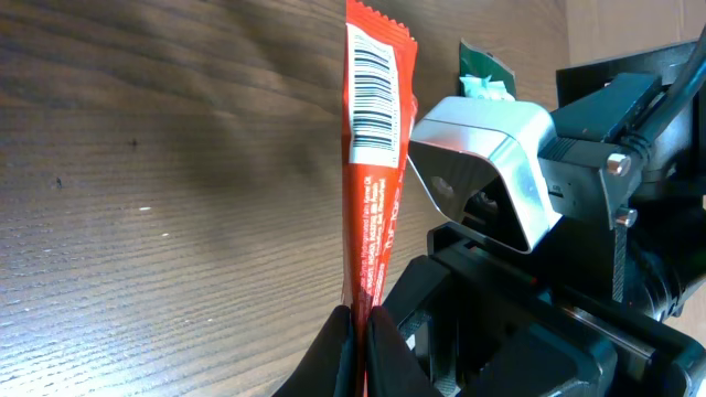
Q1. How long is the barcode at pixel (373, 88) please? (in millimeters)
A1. 29 mm

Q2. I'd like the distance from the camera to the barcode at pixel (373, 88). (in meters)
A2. 0.082 m

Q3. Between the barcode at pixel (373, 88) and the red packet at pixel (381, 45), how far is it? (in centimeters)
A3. 1.1 cm

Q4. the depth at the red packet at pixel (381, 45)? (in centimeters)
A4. 8.4 cm

